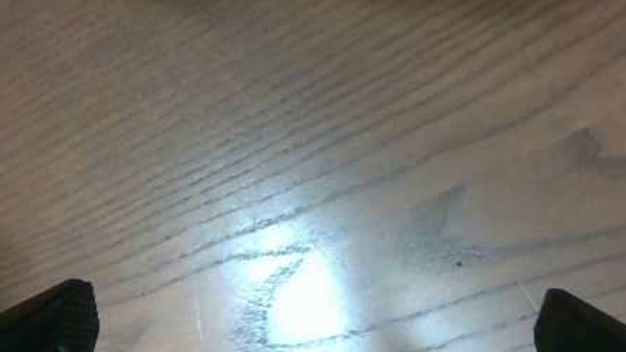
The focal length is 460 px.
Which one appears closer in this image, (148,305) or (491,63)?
(491,63)

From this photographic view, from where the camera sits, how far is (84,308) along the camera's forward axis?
93 mm

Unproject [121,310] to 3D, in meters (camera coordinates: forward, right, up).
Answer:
(0.219, -0.090, -0.063)

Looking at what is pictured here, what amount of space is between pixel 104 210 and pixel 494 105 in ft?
0.567

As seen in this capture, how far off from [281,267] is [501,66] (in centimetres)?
12.7

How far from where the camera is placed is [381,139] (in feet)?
0.632

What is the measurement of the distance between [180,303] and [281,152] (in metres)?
0.088

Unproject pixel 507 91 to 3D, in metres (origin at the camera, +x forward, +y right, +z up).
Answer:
(0.186, 0.079, 0.034)

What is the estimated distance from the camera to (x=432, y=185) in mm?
199

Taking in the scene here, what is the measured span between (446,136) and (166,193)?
0.400ft

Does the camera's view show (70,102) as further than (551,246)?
No

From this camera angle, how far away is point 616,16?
0.176 metres

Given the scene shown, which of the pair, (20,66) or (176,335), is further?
(176,335)

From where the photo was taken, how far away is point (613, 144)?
19.3cm

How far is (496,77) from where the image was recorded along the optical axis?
184mm

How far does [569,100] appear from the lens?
0.187 metres

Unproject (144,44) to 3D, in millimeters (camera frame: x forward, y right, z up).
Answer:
(180, -67, 52)

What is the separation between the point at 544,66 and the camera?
0.183m

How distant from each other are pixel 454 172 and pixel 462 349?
0.298ft

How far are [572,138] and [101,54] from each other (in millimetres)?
197

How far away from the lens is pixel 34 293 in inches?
8.51
